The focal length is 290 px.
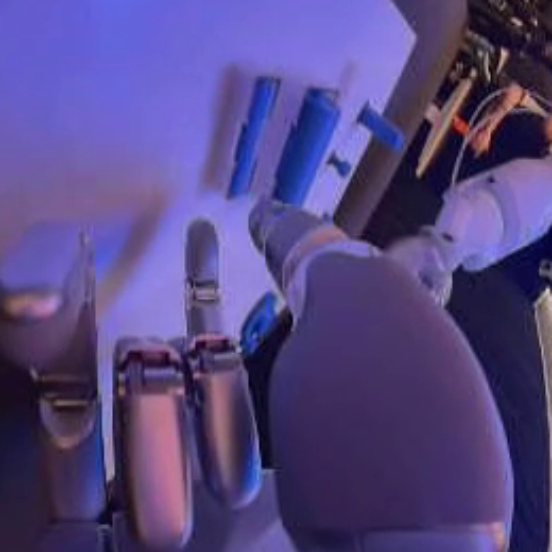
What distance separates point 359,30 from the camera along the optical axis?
18.2 centimetres

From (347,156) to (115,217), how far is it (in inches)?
10.22

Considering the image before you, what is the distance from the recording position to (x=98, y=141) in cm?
8.6

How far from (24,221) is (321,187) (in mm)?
260

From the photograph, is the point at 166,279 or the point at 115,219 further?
the point at 166,279

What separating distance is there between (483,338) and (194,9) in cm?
216.9

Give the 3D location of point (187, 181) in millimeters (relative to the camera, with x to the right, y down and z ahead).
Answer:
(-44, -39, 138)

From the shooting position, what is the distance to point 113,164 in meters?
0.10

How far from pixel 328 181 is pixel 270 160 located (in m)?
0.13

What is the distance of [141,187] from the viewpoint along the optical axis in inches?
4.51

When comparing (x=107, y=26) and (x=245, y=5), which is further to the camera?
(x=245, y=5)

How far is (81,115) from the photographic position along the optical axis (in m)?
0.08

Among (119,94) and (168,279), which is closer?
(119,94)

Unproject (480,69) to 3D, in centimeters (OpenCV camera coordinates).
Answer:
(98.3, -81.3, 105.6)

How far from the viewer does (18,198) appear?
0.07m

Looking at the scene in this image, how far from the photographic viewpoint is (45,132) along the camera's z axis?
6.7 cm

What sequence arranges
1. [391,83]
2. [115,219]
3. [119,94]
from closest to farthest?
1. [119,94]
2. [115,219]
3. [391,83]

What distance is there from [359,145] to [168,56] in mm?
282

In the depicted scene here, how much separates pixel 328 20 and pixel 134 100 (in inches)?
4.91

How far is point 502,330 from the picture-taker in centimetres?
176.5

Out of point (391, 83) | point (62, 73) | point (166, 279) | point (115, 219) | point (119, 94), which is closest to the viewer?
point (62, 73)

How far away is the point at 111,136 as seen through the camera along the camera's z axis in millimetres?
89

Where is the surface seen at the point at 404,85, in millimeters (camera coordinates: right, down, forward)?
(182, -217, 354)
